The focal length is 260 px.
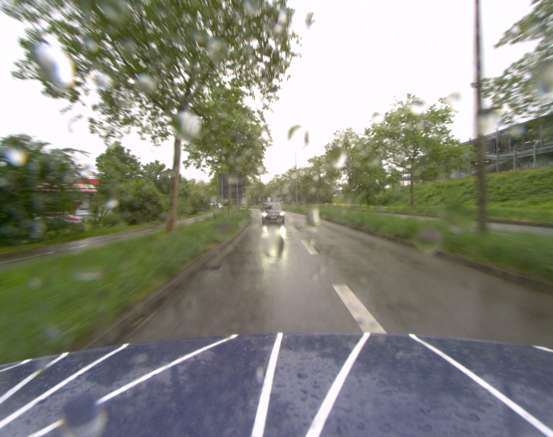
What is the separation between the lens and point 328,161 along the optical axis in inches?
1603

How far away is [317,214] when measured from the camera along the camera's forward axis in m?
24.7

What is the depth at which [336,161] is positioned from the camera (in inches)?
1562

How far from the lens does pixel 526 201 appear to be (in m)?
27.9

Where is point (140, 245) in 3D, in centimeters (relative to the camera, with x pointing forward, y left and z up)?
(865, 449, -87)

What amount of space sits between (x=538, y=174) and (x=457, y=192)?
11910 mm

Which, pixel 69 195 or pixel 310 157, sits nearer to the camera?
pixel 69 195

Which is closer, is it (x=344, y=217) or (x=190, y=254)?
(x=190, y=254)

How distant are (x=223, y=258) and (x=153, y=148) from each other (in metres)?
8.47

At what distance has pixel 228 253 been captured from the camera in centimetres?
894

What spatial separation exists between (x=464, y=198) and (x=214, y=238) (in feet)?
142

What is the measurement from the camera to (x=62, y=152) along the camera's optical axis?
12947 millimetres

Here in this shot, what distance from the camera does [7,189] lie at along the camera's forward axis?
1084cm

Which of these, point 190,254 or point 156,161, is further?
point 156,161

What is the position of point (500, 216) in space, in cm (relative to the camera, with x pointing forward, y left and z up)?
(1436, -1267, 10)

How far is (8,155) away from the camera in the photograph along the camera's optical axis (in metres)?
10.7

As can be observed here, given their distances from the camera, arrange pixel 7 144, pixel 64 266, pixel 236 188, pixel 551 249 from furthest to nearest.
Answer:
pixel 236 188, pixel 7 144, pixel 64 266, pixel 551 249

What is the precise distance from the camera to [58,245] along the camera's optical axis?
39.1ft

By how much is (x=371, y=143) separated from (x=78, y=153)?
83.2 ft

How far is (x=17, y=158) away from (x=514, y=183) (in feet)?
162

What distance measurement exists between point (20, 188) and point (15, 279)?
8.32 metres

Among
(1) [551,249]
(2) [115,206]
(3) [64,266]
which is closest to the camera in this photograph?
(1) [551,249]

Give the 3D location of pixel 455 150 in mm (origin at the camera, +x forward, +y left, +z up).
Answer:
(22446, -16087, 6066)
